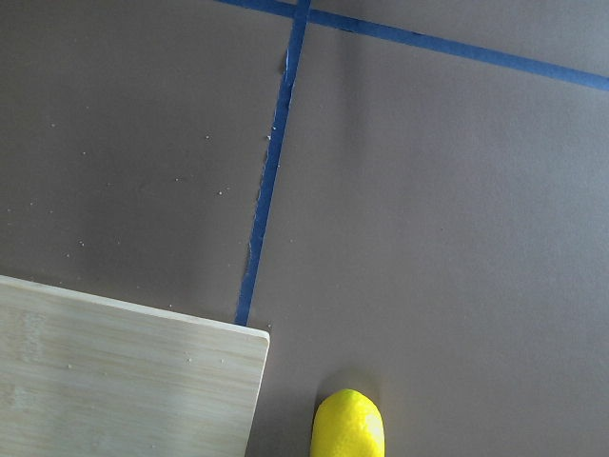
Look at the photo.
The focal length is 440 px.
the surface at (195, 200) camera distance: 34.1 centimeters
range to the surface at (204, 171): 34.0 centimeters
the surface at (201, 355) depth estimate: 33.6 centimeters
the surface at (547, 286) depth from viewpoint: 36.2 centimeters
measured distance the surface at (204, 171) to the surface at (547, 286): 29.3 centimeters
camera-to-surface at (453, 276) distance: 35.7 centimeters
